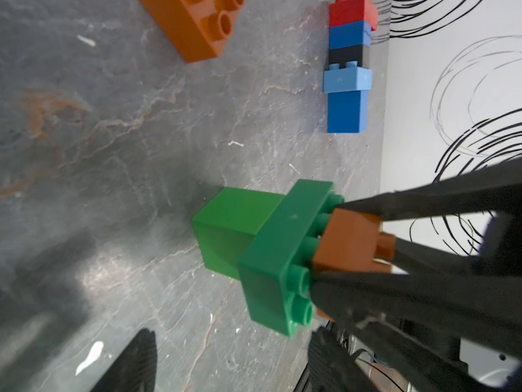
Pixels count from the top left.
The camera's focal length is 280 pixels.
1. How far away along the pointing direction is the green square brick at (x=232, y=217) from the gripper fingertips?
0.048 m
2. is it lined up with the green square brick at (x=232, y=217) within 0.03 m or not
Yes
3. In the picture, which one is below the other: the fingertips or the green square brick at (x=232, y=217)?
The fingertips
